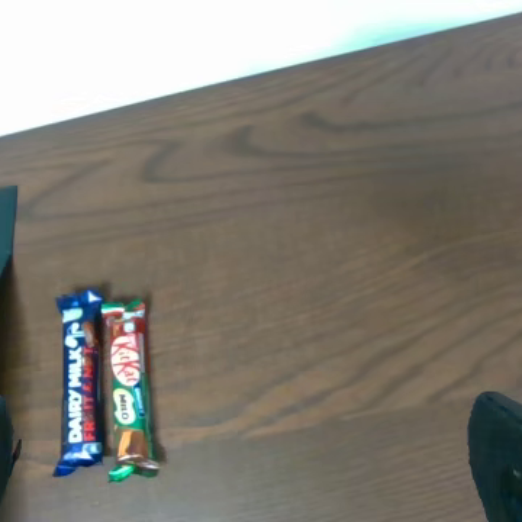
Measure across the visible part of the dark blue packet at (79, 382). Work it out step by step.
True size ≈ 13.9 cm
Edge pixels: (78, 466), (81, 294)
Size in pixels = √((81 - 78)² + (466 - 294)²) = 172 px
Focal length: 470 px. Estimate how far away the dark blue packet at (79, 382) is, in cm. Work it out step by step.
Distance = focal length × true size / size in pixels = 470 × 13.9 / 172 = 38.0 cm
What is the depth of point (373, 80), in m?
0.471
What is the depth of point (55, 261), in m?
0.448
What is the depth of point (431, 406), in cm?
35.1
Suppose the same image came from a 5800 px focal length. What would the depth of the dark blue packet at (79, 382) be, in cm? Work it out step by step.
Distance = focal length × true size / size in pixels = 5800 × 13.9 / 172 = 468.7 cm
